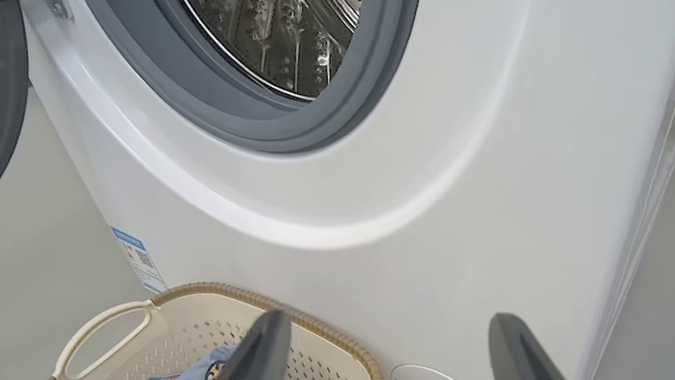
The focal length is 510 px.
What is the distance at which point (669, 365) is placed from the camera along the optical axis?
51.4 centimetres

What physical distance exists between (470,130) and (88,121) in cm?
40.1

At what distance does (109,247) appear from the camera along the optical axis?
0.835m

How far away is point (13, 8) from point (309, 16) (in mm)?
267

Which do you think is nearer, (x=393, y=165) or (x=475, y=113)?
(x=475, y=113)

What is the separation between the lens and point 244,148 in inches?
17.03

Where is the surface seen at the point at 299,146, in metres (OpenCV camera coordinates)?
(-0.027, -0.031, 0.386)

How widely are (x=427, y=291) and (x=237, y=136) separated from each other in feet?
0.638

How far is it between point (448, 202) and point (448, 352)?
142 mm

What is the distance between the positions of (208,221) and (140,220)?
13.3 centimetres

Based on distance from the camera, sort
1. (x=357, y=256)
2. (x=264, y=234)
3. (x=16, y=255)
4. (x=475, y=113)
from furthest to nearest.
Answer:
(x=16, y=255)
(x=264, y=234)
(x=357, y=256)
(x=475, y=113)

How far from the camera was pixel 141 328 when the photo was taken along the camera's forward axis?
0.514 meters

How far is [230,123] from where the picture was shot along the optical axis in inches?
16.49

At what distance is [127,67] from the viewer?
468mm

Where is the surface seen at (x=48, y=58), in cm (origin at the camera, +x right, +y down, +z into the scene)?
(-26.7, -12.0, 50.4)

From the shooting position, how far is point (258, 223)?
1.509 feet

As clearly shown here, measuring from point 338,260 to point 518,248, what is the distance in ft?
0.498

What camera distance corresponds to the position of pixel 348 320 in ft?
1.454

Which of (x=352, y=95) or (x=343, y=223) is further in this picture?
(x=343, y=223)

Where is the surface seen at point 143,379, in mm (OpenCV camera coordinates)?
(-196, 193, 516)

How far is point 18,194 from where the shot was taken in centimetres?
102.9

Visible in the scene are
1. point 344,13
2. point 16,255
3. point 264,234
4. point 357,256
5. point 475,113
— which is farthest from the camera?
point 16,255

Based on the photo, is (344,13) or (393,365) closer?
(393,365)
